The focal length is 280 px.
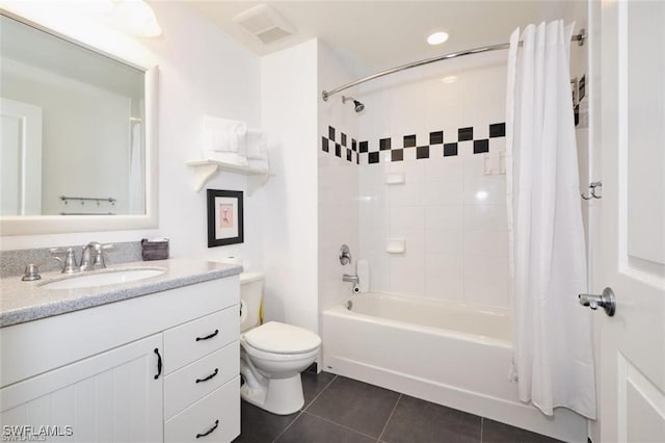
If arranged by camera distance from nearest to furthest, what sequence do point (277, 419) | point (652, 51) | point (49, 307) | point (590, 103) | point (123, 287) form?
point (652, 51) → point (49, 307) → point (123, 287) → point (590, 103) → point (277, 419)

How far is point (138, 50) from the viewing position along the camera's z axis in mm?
1470

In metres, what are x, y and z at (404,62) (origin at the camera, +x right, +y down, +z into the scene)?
(0.62, -1.35, 2.42)

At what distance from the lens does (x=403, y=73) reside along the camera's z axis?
2467mm

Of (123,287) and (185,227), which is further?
(185,227)

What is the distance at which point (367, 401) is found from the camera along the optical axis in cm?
171

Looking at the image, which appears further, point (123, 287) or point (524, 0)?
point (524, 0)

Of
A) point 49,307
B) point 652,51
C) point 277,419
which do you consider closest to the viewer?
point 652,51

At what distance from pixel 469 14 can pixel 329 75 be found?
3.23ft

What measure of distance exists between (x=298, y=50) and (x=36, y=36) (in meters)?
1.43

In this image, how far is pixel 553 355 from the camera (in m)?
1.30

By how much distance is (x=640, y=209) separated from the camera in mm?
551

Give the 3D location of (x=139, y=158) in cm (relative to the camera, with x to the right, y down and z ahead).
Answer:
(-100, -33, 148)

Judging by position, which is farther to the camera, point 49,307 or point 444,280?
point 444,280

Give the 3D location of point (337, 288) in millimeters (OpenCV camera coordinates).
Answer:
(37, 534, 2260)

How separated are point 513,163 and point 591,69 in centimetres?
45

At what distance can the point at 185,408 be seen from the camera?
1.11m

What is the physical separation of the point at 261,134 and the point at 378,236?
1334mm

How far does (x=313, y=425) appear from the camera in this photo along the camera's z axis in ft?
4.94

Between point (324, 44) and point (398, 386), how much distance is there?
242 centimetres

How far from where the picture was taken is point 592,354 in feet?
4.04

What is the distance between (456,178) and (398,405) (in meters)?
1.66

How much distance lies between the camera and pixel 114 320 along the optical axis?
2.90 feet
